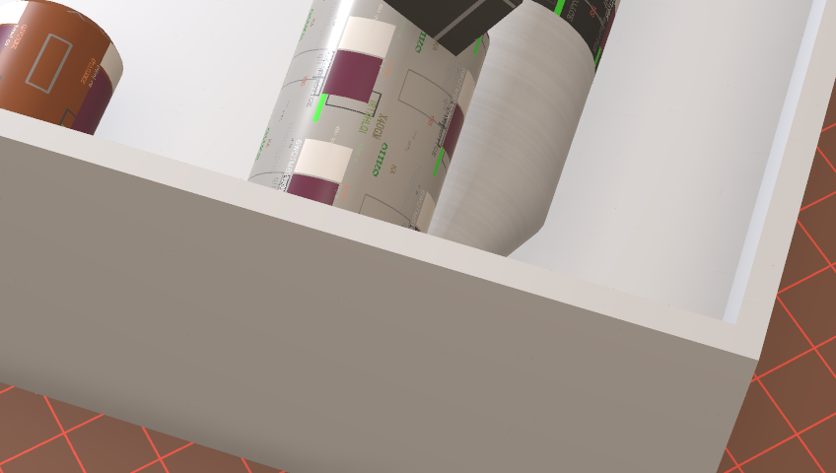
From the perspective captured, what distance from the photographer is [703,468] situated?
2.500 ft

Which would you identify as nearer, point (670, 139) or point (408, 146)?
point (408, 146)

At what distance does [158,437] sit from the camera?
35.47 inches

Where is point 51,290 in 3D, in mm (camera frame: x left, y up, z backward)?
(142, -21, -811)

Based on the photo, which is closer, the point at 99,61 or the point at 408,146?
the point at 408,146

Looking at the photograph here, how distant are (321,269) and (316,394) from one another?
105 mm

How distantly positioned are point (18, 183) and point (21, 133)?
0.103 feet

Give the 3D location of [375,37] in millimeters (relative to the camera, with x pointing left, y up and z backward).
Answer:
(17, 77, -814)

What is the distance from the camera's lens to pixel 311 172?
796 mm

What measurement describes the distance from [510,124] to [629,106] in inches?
4.81

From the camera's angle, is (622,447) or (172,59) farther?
(172,59)

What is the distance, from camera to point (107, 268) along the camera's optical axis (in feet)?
2.554

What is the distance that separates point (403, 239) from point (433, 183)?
0.402 ft

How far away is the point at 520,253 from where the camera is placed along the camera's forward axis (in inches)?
37.26

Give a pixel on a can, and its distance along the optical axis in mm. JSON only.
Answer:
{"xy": [368, 113], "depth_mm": 804}

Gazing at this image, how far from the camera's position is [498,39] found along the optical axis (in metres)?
0.897

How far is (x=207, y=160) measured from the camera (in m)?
0.967

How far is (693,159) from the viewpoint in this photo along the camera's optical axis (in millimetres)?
973
